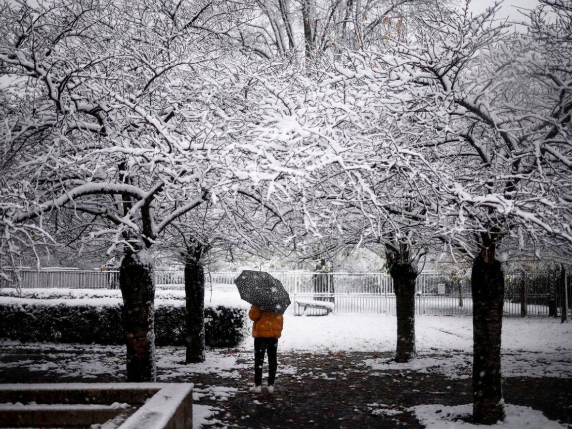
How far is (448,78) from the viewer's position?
228 inches

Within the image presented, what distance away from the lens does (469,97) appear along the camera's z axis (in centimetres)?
554

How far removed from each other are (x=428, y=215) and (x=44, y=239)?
458 cm

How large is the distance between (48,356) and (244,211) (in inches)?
285

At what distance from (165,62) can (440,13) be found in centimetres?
333

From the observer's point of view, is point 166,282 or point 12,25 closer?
point 12,25

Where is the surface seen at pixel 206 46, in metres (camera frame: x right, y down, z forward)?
(-1.32, -2.78, 8.27)

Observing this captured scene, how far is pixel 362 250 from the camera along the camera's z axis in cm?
2355

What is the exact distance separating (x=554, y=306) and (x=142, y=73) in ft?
62.0

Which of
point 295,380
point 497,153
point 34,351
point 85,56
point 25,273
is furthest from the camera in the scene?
point 25,273

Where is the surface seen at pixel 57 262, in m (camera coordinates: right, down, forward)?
(-11.68, 2.46, 25.49)

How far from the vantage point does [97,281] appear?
2472 cm

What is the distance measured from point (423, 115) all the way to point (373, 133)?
1072mm

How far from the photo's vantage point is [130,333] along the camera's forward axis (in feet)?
21.6

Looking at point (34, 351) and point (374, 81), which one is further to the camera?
point (34, 351)

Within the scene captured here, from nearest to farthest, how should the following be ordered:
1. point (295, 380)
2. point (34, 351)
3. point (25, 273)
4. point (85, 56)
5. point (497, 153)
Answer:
point (497, 153) < point (85, 56) < point (295, 380) < point (34, 351) < point (25, 273)

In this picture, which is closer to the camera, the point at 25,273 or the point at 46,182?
the point at 46,182

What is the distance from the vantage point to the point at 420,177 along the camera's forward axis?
4.95 m

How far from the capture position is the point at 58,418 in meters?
4.74

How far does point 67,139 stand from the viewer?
19.5 ft

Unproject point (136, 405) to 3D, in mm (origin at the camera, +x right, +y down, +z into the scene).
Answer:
(-1562, 1994, 5226)

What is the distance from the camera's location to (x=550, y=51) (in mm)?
5304

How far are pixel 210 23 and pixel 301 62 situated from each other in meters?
1.82
